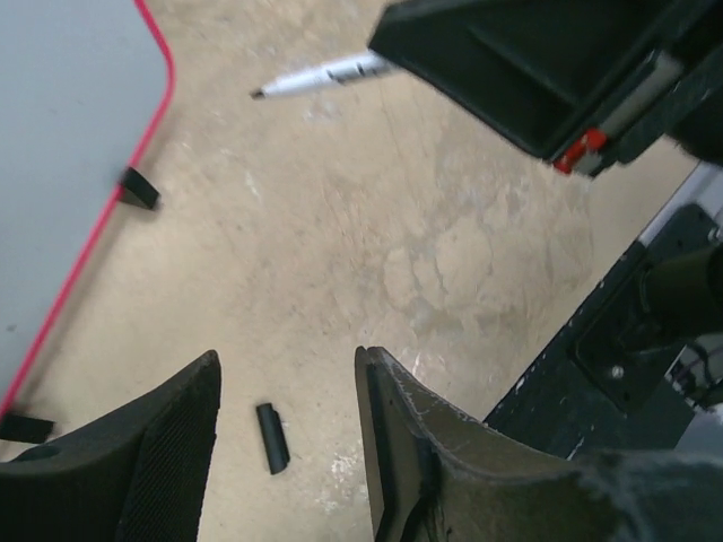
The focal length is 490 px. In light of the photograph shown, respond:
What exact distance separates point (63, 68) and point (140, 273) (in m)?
0.125

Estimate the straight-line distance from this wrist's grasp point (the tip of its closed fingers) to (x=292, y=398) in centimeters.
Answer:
17.5

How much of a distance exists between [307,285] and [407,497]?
249 millimetres

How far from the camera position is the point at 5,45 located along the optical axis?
18.9cm

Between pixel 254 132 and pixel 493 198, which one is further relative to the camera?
pixel 493 198

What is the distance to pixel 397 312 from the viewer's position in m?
0.348

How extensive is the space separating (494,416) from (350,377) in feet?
0.359

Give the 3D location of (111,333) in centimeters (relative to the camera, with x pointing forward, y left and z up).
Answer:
(28.4, 15.3, -3.8)

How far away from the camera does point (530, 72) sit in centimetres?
17.6

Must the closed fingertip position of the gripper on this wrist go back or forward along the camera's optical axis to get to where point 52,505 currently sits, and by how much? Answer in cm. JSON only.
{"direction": "back", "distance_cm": 10.0}

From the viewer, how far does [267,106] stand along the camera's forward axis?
35.1 cm

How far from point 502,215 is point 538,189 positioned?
45 millimetres

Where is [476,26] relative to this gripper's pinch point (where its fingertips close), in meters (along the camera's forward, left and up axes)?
(0.027, -0.060, 0.111)

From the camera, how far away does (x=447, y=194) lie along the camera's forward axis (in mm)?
383

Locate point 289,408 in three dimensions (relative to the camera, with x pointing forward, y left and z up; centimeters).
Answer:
(30.9, 4.7, -8.8)

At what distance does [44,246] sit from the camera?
0.785 feet

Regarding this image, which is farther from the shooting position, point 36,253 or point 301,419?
point 301,419

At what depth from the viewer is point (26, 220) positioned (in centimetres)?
22.3

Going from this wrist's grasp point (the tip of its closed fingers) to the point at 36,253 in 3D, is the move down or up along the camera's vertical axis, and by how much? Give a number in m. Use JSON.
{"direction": "up", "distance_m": 0.035}

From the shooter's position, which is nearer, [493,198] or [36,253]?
[36,253]

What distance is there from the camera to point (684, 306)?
37.6 centimetres

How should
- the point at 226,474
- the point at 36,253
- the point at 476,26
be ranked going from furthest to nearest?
the point at 226,474, the point at 36,253, the point at 476,26

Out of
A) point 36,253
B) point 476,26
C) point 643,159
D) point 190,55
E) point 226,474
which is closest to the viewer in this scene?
point 476,26

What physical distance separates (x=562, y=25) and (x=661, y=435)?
34.2 centimetres

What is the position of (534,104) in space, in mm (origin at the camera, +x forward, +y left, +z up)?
(184, -63, 61)

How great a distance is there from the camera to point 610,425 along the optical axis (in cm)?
37.4

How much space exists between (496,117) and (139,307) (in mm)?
231
